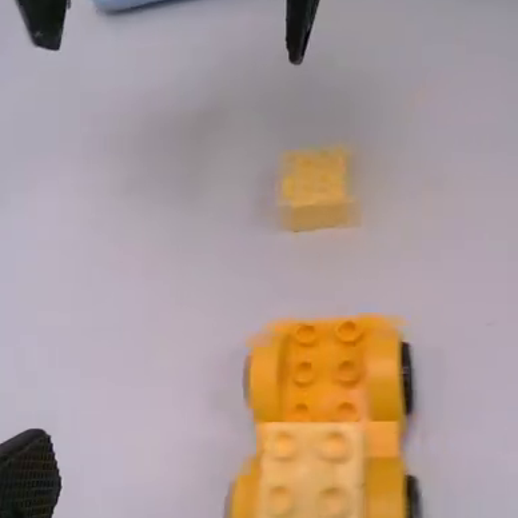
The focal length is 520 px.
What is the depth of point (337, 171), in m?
0.250
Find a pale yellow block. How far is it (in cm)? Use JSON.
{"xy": [309, 509], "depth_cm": 15.1}
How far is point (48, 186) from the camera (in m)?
0.333
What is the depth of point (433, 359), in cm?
20.9
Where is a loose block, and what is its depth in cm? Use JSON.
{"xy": [318, 190], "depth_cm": 24.8}
